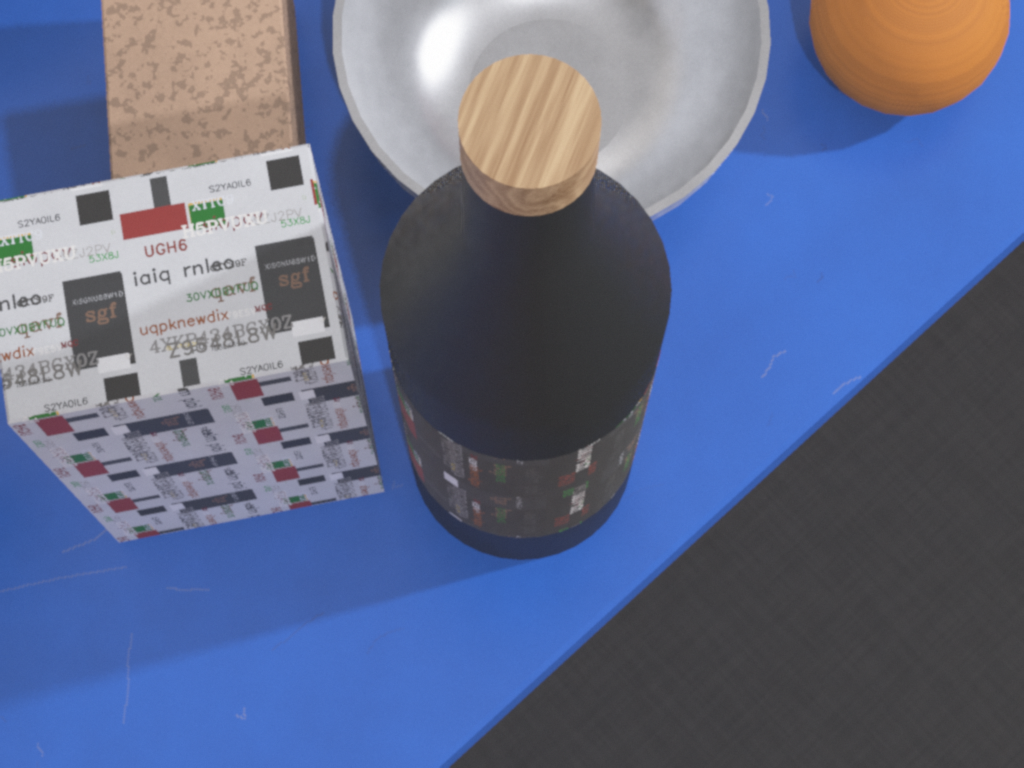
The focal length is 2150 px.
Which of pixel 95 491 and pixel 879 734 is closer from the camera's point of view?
pixel 95 491

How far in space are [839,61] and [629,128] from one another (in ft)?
0.258

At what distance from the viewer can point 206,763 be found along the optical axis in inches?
27.97

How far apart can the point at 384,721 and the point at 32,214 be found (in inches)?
8.82

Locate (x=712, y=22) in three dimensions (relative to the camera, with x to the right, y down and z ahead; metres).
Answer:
(0.070, -0.126, 0.751)

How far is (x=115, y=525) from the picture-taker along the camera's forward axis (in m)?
0.704

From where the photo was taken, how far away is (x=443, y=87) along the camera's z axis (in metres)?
0.766

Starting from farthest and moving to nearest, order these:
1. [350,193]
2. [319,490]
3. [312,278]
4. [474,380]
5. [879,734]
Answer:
[879,734] > [350,193] > [319,490] > [312,278] > [474,380]

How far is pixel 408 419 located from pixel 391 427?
0.400 feet

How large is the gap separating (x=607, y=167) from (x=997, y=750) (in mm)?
720

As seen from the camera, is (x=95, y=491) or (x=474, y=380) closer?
(x=474, y=380)

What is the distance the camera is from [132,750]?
2.335 ft

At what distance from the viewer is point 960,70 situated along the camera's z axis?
724 mm

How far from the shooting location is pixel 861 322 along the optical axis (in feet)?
2.461

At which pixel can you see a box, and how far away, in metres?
(185, 344), 0.572 metres

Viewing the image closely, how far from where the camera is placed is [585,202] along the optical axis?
1.554ft

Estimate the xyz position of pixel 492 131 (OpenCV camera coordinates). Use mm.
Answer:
(-4, -52, 447)

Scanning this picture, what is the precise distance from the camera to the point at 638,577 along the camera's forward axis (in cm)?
72.7
